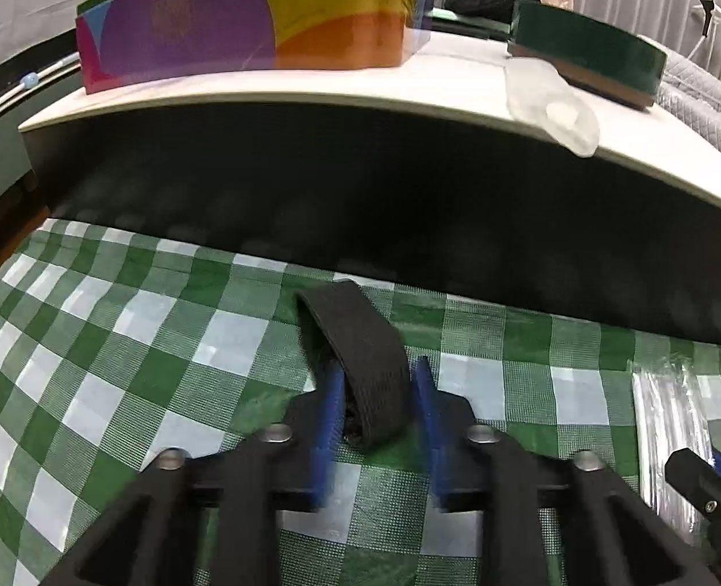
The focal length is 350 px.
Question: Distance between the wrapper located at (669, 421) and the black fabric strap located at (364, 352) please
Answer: 17.1 cm

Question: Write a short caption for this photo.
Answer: Gripper over a checked tablecloth

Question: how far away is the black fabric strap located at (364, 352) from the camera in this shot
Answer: 11.8 cm

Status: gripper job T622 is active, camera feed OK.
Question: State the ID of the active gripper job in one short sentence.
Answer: The active gripper job is T622.

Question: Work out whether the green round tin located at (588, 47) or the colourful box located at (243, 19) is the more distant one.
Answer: the green round tin

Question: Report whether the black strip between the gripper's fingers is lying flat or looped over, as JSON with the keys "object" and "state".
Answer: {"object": "black strip", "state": "looped over"}

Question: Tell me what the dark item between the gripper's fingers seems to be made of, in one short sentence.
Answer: It seems to be made of ribbed woven fabric.

